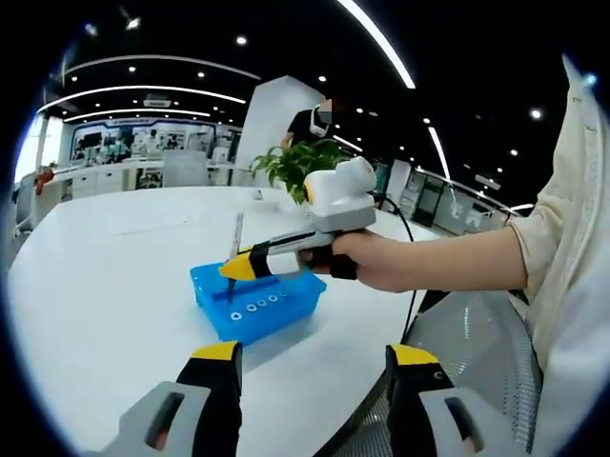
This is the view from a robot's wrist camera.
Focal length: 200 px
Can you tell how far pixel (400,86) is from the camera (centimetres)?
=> It's roughly 204.9 cm from the lens.
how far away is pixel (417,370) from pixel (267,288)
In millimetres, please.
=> Around 288 mm.
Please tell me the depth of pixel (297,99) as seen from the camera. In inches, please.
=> It's roughly 97.4 in from the lens.
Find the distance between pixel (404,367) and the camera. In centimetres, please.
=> Maybe 7.8 cm.
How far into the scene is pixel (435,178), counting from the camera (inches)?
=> I'd estimate 175.2 in.
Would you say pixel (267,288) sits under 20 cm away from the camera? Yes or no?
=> No.
